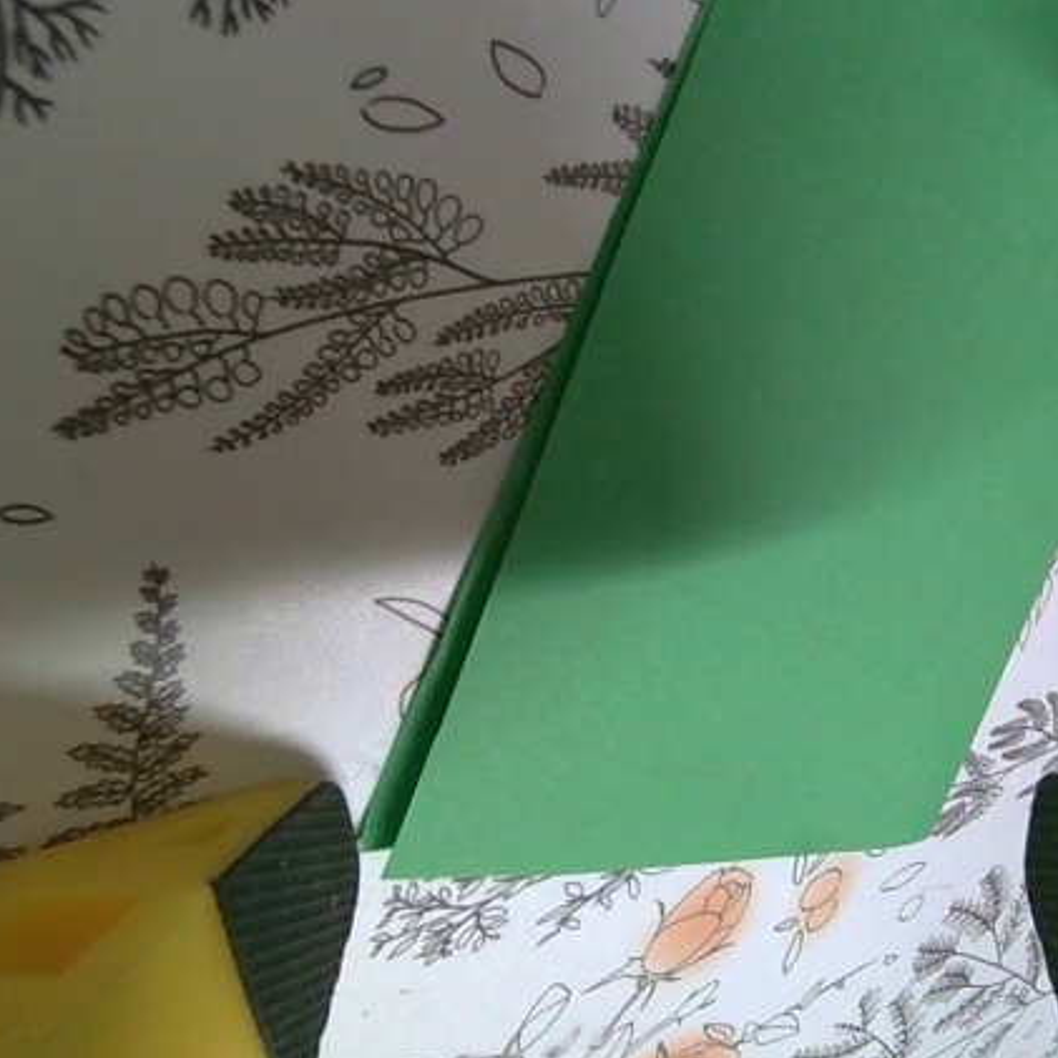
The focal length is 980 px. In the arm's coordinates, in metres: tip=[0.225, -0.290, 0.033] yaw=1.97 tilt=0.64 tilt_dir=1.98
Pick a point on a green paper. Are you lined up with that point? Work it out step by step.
Green paper: at (893, 257)
Going straight down, the gripper lands at: (581, 715)
Error right in the image ≈ 0.043 m
Error up in the image ≈ 0.045 m
Image right, in the arm's axes = (cos(yaw), sin(yaw)) = (cos(1.97), sin(1.97)) = (-0.389, 0.921)
Image up, in the arm's axes = (-sin(yaw), cos(yaw)) = (-0.921, -0.389)
Move = error right * image right + error up * image up = 0.043 * (-0.389, 0.921) + 0.045 * (-0.921, -0.389) = (-0.058, 0.022) m
New position = tip + move = (0.225, -0.290) + (-0.058, 0.022) = (0.167, -0.268) m
Distance to move = sqrt((-0.058)^2 + 0.022^2) = 0.062 m
Lined up (within 0.02 m)? 0.062 >= 0.02, so no
